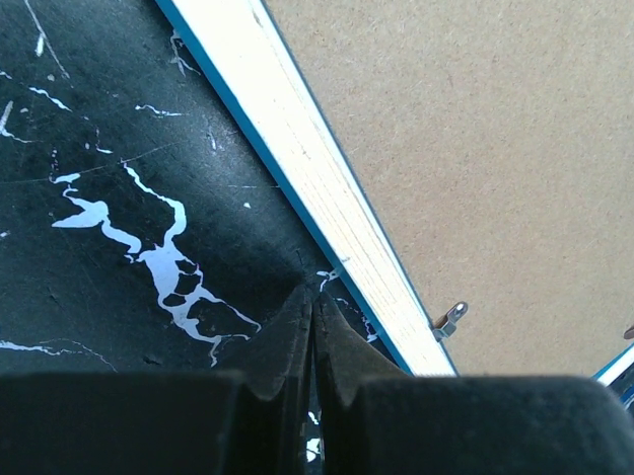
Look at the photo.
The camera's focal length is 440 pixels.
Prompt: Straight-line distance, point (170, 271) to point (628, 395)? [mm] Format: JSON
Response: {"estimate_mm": 349}

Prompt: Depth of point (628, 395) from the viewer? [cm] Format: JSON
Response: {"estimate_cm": 31.8}

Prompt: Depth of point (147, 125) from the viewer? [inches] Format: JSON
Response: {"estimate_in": 4.5}

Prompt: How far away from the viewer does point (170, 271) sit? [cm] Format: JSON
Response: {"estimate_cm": 13.1}

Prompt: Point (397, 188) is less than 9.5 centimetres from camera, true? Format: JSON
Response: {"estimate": false}

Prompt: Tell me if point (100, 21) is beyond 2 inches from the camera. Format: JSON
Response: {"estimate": true}

